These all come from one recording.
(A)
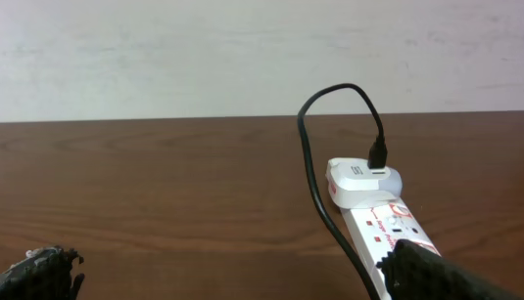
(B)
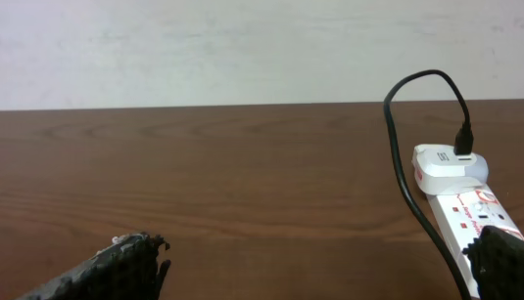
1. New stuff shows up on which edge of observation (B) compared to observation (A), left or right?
left
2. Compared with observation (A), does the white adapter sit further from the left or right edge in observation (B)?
left
